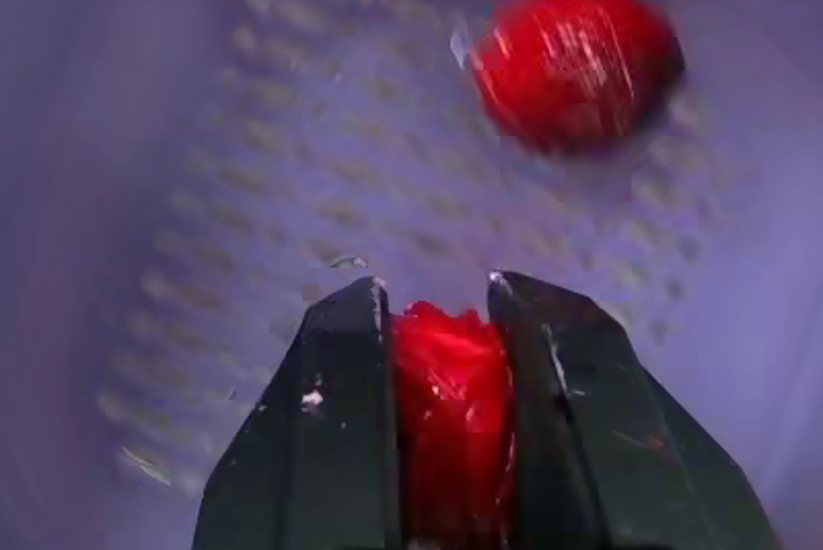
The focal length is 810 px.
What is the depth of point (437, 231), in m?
0.16
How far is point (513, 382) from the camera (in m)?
0.08
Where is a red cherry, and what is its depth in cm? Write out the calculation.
Pixel: (577, 58)
Edges: (507, 9), (639, 120)
Apparent size = √((639 − 507)² + (120 − 9)²) = 172 px
Real size ≈ 3.2 cm
Depth = focal length × real size / apparent size = 810 × 3.2 / 172 = 15.1 cm
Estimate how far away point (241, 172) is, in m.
0.16
